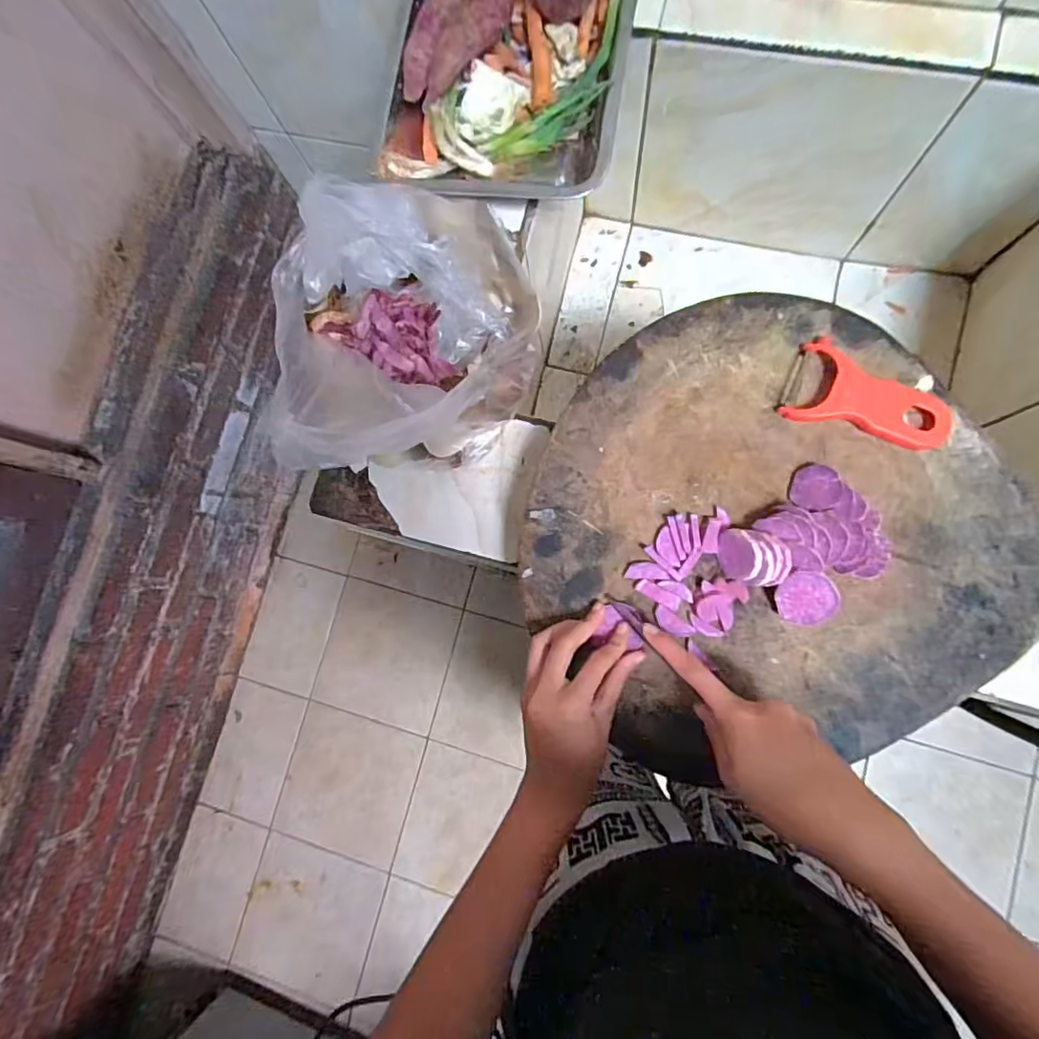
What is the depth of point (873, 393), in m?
0.41
